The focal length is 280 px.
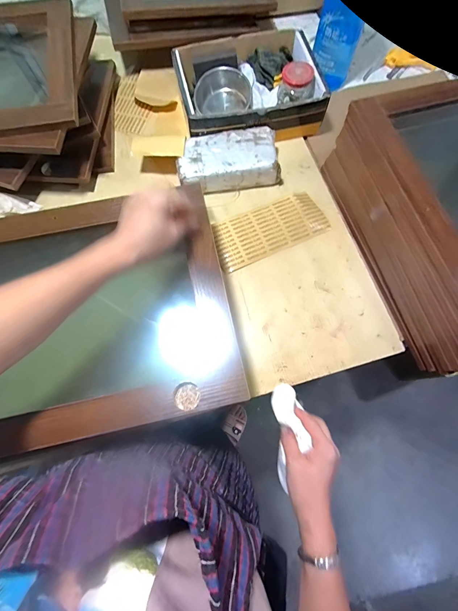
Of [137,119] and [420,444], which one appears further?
[420,444]

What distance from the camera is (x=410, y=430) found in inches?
51.85

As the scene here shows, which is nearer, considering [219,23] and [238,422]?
[219,23]

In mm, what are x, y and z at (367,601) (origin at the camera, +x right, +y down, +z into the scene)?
(570, 1215, 1165)

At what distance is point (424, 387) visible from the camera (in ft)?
4.32

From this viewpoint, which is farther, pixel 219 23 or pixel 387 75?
pixel 387 75

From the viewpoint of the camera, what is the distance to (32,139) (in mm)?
517

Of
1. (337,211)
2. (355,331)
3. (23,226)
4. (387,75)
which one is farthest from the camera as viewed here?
(387,75)

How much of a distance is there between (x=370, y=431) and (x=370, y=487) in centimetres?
23.6

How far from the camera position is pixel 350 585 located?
117.2 centimetres

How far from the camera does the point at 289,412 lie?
413mm

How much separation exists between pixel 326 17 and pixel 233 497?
3.108 feet

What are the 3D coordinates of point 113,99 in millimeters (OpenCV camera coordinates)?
(-281, -501, 690)

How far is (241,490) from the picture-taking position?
17.94 inches

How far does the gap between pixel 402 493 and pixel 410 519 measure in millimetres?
101

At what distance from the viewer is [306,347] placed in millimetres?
520

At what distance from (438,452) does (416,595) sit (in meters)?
0.56

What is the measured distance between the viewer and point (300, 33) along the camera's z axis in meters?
0.64

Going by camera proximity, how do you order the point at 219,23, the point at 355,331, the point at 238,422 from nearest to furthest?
the point at 355,331
the point at 219,23
the point at 238,422

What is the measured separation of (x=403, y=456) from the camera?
130.6cm

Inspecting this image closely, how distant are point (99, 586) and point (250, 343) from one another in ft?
1.23

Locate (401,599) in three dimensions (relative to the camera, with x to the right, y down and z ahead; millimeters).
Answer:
(704, 1204, 1161)

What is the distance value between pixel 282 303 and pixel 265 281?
5.4cm
